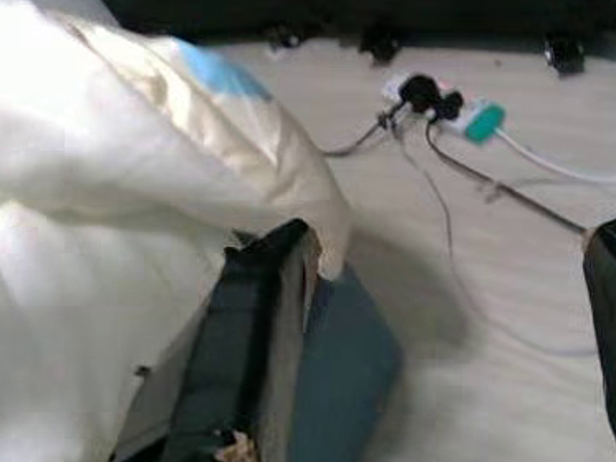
Operator: 80 centimetres — is the spot at pixel (583,451) closer than that to the camera?
Robot: Yes.
Operator: What distance is the spot at pixel (108,199) from the camera at?
Robot: 32.5 centimetres.
Operator: How far back from the lens is the spot at pixel (191,348)?
Robot: 7.6 centimetres.
Operator: Work out whether the spot at pixel (32,293) or the spot at pixel (505,78) is the more distant one.
Robot: The spot at pixel (505,78).
Operator: Estimate the distance between the camera and the spot at pixel (489,204).
Robot: 76.7 centimetres.
Operator: Along the viewing direction, how far away is the spot at pixel (184,418)?
Robot: 6.8 centimetres.
Operator: I'm wondering how far the spot at pixel (108,199) is from the spot at pixel (184,418).
Robot: 27.1 centimetres.
